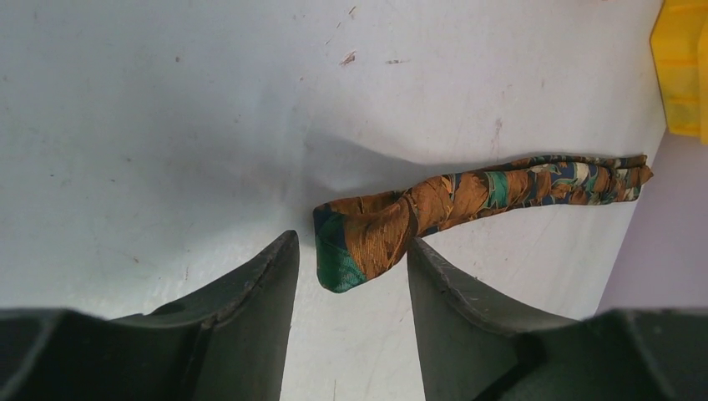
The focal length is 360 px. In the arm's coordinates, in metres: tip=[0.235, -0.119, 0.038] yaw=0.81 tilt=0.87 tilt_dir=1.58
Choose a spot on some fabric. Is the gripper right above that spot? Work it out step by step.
Fabric: pixel (367, 225)
Going straight down, the gripper lands at: (350, 243)
Error right in the image ≈ 0.010 m
Error up in the image ≈ 0.005 m
Image right, in the arm's axes = (cos(yaw), sin(yaw)) = (cos(0.81), sin(0.81)) = (0.689, 0.724)
Image up, in the arm's axes = (-sin(yaw), cos(yaw)) = (-0.724, 0.689)
Move = error right · image right + error up · image up = 0.010 · (0.689, 0.724) + 0.005 · (-0.724, 0.689) = (0.003, 0.011) m
Target = tip + move = (0.235, -0.119) + (0.003, 0.011) = (0.238, -0.108) m
Length of the move = √(0.003² + 0.011²) = 0.011 m
Lined up (within 0.02 m)? 0.011 < 0.02, so yes
